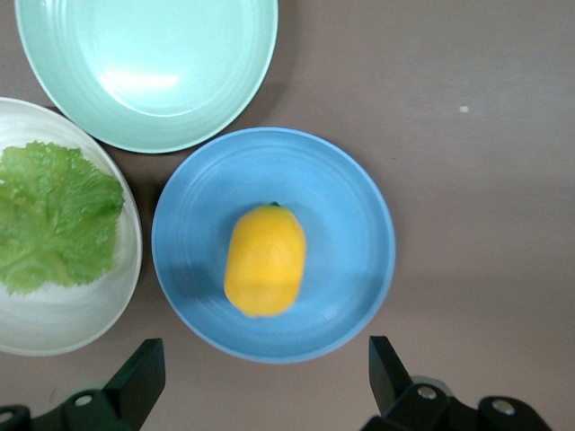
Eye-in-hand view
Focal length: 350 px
- If the lemon is nudged a bit to the left in the camera view, does the horizontal gap between it and the lettuce shrink?
- yes
- With the blue plate @ column 248, row 168 in the right hand and the lemon in the left, each pinched across its width, which hand has the smaller gap between its fingers, left arm or right arm?
- left arm
- Coming at the lettuce from the side opposite the lemon: is that the right or left in the camera image?
- left
- In a largest-first ranking, would it be wrong to place the lemon ahead of the blue plate @ column 248, row 168?
- yes
